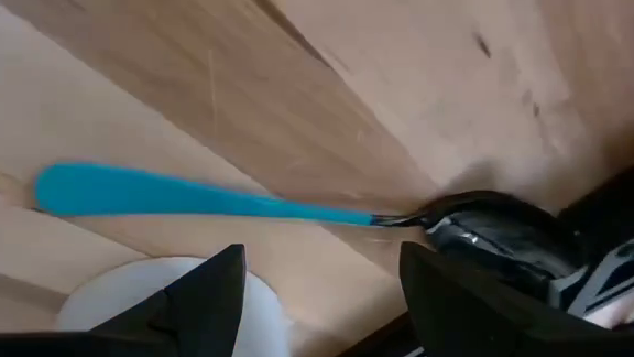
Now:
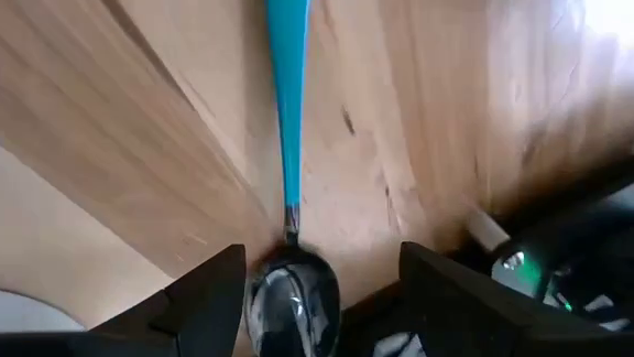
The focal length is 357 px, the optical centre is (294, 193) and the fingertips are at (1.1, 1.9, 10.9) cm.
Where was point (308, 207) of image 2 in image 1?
[452, 143]
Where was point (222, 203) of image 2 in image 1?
[370, 156]
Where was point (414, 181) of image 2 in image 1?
[568, 90]
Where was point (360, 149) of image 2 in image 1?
[499, 70]
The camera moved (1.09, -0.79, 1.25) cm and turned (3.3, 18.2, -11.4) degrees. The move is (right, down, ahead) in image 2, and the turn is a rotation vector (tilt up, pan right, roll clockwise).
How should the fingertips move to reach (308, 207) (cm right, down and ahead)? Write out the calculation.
Match in image 1: (452, 143)
Lens distortion: small
Without the rotation = (452, 143) rotated by (-3.3, -18.2, 11.4) degrees = (334, 186)
Shift in x = 334 - 308 = 26 px
Pixels from centre = 334 - 294 = 40 px
Depth = (focal length × move right - pixels from centre × move ahead) / shift = (357 × 1.09 - 40 × 1.25) / 26 = (389.13 - 50) / 26 = 339.13 / 26 = 13.0 cm
Right of the camera = (x - centre x) × depth / focal length = (308 - 294) × 13.0 / 357 = 0.5 cm
Down from the camera = (y - centre y) × depth / focal length = (207 - 193) × 13.0 / 357 = 0.5 cm
From the fingertips = (right, down, depth) - fingertips = (0.5, 0.5, 13.0) - (1.1, 1.9, 10.9) = (-0.6, -1.4, 2.1) cm
If I closed now, would that point be between the fingertips? no
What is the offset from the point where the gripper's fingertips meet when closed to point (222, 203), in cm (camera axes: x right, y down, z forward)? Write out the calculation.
Match in image 1: (370, 156)
Lens distortion: small
Without the rotation = (370, 156) rotated by (-3.3, -18.2, 11.4) degrees = (260, 181)
Shift in x = 260 - 222 = 38 px
Pixels from centre = 260 - 294 = -34 px
Depth = (focal length × move right - pixels from centre × move ahead) / shift = (357 × 1.09 - (-34) × 1.25) / 38 = (389.13 - (-42.5)) / 38 = 431.63 / 38 = 11.4 cm
Right of the camera = (x - centre x) × depth / focal length = (222 - 294) × 11.4 / 357 = -2.3 cm
Down from the camera = (y - centre y) × depth / focal length = (203 - 193) × 11.4 / 357 = 0.3 cm
From the fingertips = (right, down, depth) - fingertips = (-2.3, 0.3, 11.4) - (1.1, 1.9, 10.9) = (-3.4, -1.6, 0.5) cm
If I closed now, would that point be between the fingertips? maybe
